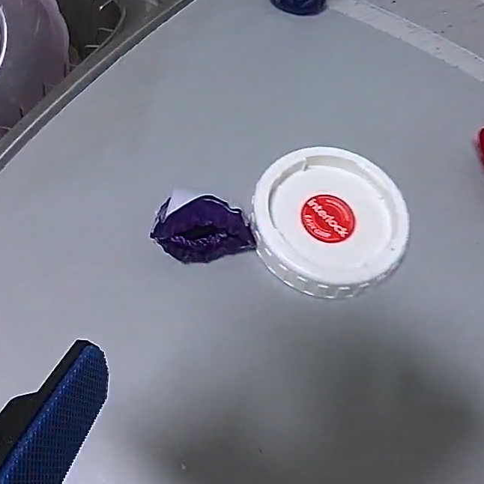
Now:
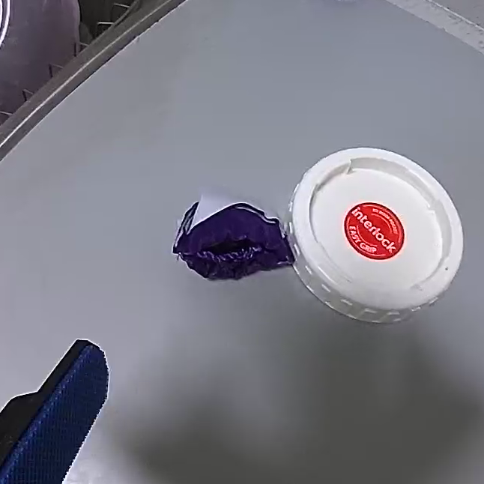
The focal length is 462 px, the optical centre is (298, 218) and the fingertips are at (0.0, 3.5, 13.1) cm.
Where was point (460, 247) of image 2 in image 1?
[406, 231]
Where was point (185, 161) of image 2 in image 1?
[164, 164]
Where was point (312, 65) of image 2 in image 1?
[276, 77]
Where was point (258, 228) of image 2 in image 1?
[222, 216]
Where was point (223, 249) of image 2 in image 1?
[192, 234]
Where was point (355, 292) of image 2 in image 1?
[310, 270]
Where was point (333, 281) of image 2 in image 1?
[290, 261]
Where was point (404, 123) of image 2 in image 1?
[363, 126]
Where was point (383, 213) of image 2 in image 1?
[336, 203]
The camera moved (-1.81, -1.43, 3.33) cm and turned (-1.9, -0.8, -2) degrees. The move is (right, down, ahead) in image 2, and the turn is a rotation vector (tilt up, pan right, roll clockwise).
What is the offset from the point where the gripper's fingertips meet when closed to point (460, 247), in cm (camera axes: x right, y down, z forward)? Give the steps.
Same point in image 1: (406, 231)
Lens distortion: too large to triangulate
Depth by eye: about 23.5 cm
Right of the camera: about 8.6 cm
Down from the camera: about 1.5 cm
Offset = (right, down, depth) - fingertips = (8.6, 1.5, 23.5) - (0.0, 3.5, 13.1) = (8.6, -2.0, 10.4) cm
Between the fingers? no
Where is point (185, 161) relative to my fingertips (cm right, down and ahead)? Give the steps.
Same point in image 1: (164, 164)
Lens distortion: small
Corrected for the turn = (164, 164) rotated by (1.9, 0.8, 2) degrees = (173, 144)
Shift in y = 144 - 161 = -17 px
Pixels from centre = 144 - 218 = -74 px
Depth = (focal length * move down - pixels from centre * move ahead) / shift = (462 * (-1.43) - (-74) * 3.33) / (-17) = (-660.66 - (-246.42)) / (-17) = -414.24 / (-17) = 24.4 cm
Right of the camera: about -6.2 cm
Down from the camera: about -3.1 cm
Offset = (right, down, depth) - fingertips = (-6.2, -3.1, 24.4) - (0.0, 3.5, 13.1) = (-6.2, -6.6, 11.3) cm
Between the fingers? no
